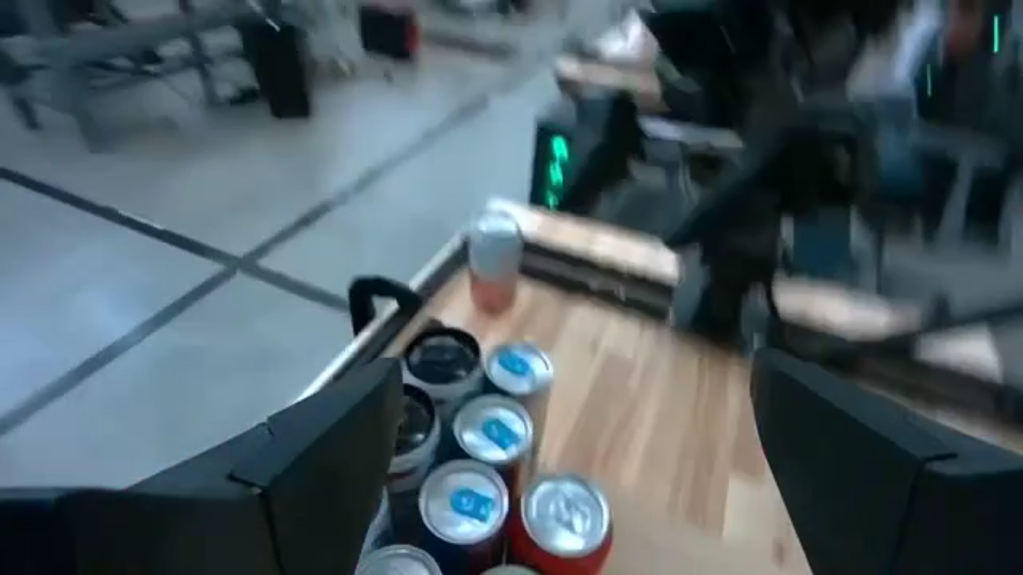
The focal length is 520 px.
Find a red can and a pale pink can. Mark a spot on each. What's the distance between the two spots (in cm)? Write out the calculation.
Red can: at (560, 529), depth ≈ 30.5 cm
Pale pink can: at (496, 232), depth ≈ 63.5 cm
Gap across the image ≈ 21.9 cm
Depth gap = 63.5 − 30.5 = 33.0 cm
Total distance = √(gap across the image² + depth gap²) = √(21.9² + 33.0²) = 39.6 cm
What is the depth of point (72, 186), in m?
2.566
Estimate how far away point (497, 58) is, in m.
4.703
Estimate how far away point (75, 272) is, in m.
2.068
